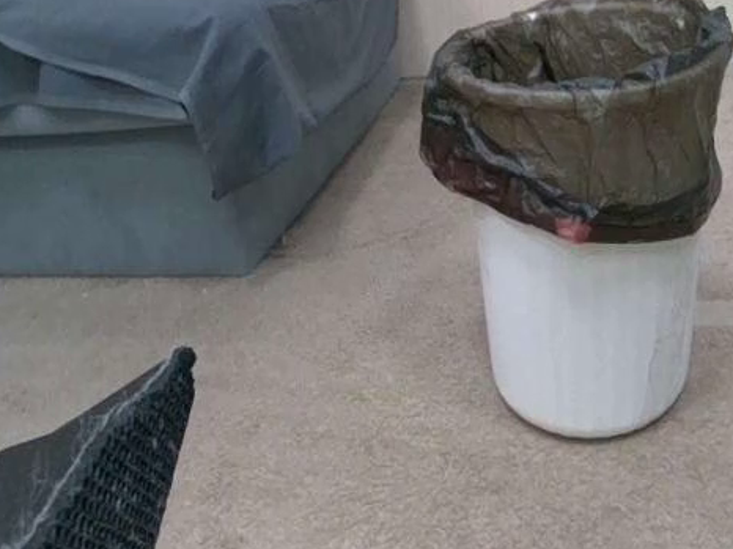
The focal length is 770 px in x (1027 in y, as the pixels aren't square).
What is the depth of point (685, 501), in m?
0.613
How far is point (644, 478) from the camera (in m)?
0.637
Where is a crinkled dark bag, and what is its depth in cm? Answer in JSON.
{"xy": [568, 107], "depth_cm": 56.4}
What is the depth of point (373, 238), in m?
1.062
